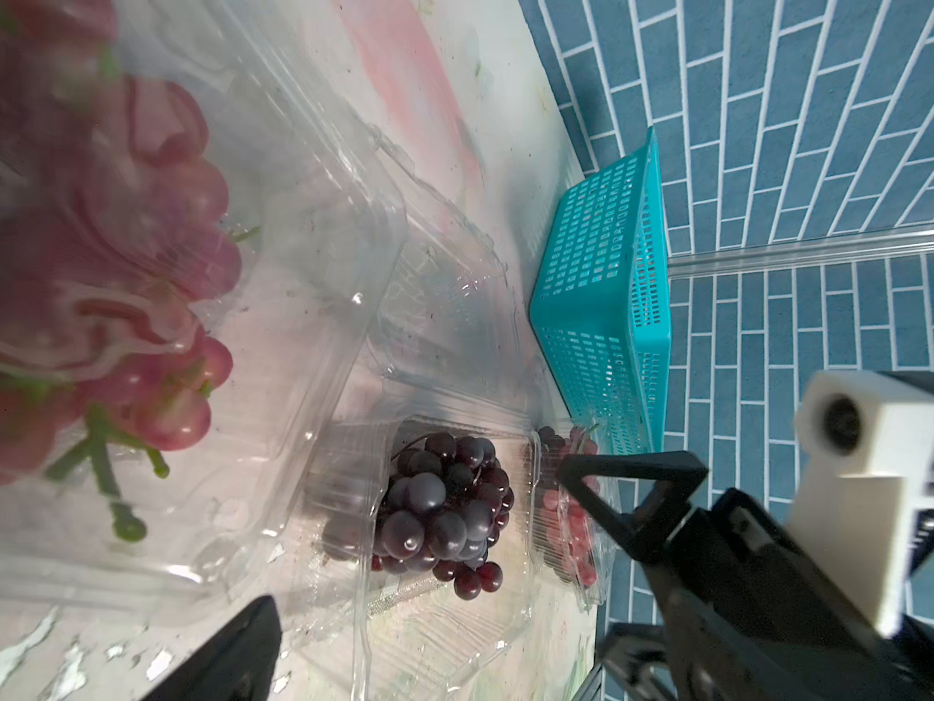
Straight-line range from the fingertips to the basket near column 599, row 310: 29.3 centimetres.
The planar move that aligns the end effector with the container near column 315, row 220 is 7.6 centimetres left and 6.4 centimetres up.
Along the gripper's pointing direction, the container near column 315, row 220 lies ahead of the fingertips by 13.6 centimetres.
